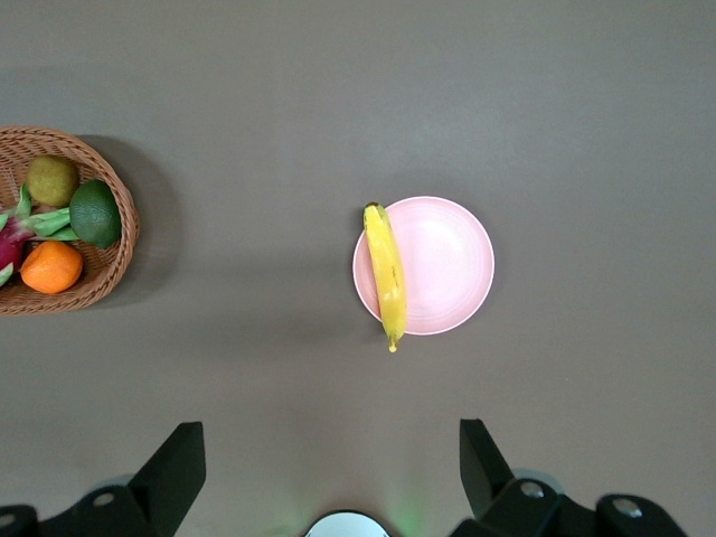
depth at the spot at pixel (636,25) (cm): 56
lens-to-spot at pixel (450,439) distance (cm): 67
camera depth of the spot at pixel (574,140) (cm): 59
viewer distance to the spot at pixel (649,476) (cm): 67
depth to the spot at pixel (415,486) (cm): 69
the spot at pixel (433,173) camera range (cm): 60
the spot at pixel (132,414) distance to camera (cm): 69
